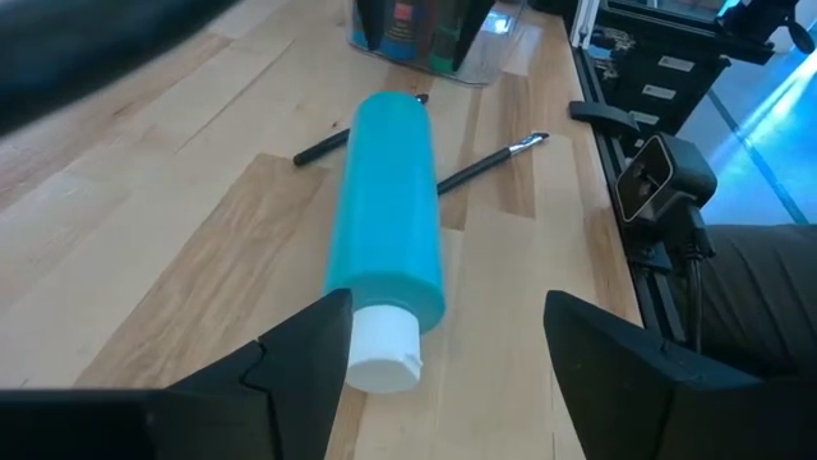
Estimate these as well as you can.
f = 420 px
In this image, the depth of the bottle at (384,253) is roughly 158 mm.
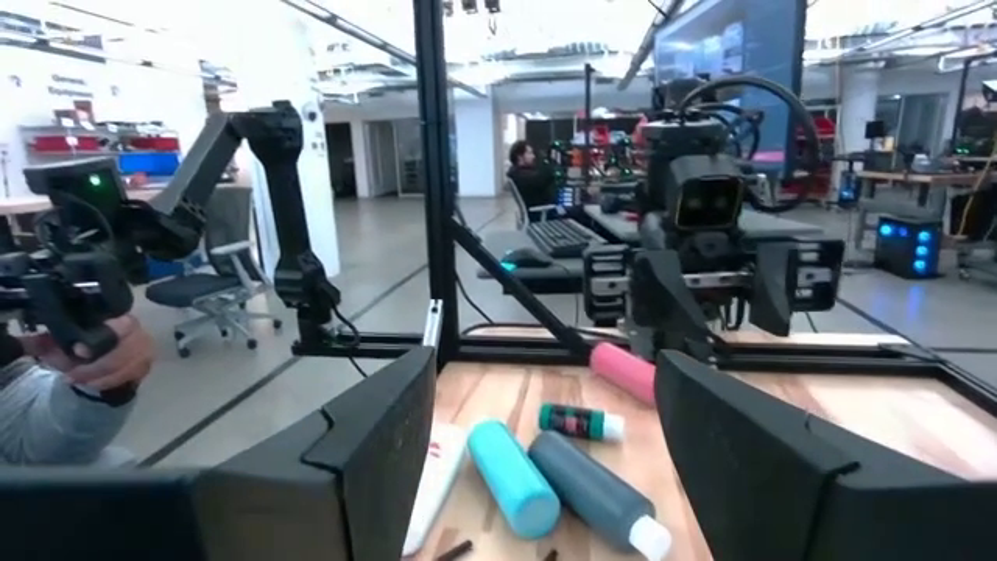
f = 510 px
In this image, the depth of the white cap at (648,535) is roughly 404 mm.
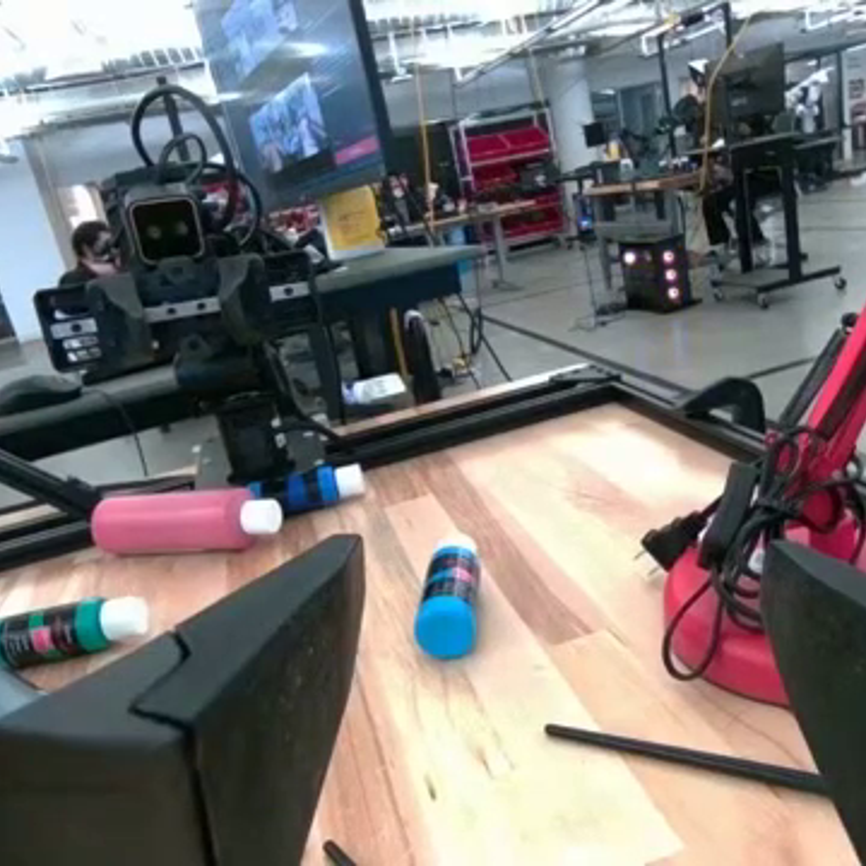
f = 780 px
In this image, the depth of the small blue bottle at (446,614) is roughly 429 mm.
